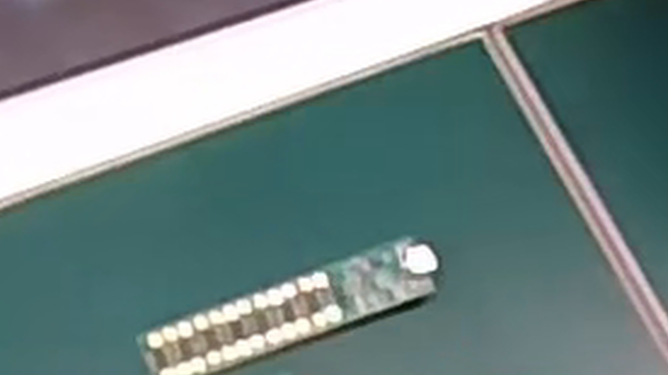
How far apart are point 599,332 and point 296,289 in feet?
0.276

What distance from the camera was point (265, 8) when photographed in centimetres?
47.3

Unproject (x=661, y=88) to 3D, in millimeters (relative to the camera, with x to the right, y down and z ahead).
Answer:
(106, -32, 509)

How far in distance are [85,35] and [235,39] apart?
0.045 meters

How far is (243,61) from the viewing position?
467mm

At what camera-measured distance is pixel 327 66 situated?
470mm

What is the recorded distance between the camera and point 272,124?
0.464 meters

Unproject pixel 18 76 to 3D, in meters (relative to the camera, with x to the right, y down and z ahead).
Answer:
(-0.093, -0.033, 0.456)

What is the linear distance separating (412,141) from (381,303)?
5.6cm

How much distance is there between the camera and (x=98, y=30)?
1.527 feet

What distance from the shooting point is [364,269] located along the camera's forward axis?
429 millimetres

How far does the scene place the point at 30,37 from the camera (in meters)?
0.461

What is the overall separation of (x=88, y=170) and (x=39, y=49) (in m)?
0.040

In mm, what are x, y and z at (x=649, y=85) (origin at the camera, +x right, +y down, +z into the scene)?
(103, -33, 512)

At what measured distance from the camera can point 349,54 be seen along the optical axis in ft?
1.544

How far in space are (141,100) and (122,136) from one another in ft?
0.041

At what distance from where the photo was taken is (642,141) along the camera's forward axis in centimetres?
51.4

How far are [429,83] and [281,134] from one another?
4.7 cm
